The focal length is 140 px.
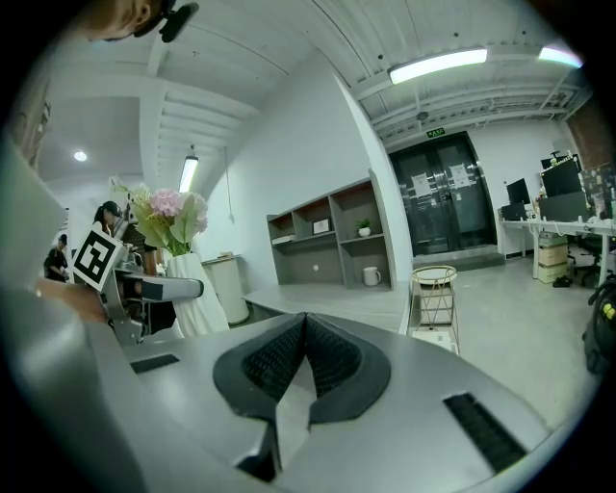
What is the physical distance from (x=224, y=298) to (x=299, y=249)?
3.471 ft

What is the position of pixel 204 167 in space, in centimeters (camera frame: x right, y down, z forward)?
(-197.3, -149.1, 226.2)

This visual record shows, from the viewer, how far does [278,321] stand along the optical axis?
96 millimetres

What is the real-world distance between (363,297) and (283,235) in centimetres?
84.4

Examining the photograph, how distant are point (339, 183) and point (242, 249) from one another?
1.534 metres

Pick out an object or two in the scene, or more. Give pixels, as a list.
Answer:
- strip light (438, 64)

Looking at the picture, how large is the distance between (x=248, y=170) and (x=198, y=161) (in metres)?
1.467

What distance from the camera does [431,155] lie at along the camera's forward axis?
7.934 ft

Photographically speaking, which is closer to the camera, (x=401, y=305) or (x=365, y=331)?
(x=365, y=331)

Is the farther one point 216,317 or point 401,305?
point 401,305

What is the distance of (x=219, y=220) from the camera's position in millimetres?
2293

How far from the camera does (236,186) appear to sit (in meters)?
1.805

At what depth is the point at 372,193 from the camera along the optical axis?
77.2 centimetres

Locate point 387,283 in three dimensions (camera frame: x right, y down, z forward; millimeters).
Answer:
(451, 220, 743)

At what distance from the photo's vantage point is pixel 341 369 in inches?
2.65

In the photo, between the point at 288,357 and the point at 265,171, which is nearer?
the point at 288,357

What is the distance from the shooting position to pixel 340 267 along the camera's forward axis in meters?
0.968

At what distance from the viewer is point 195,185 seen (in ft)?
8.797
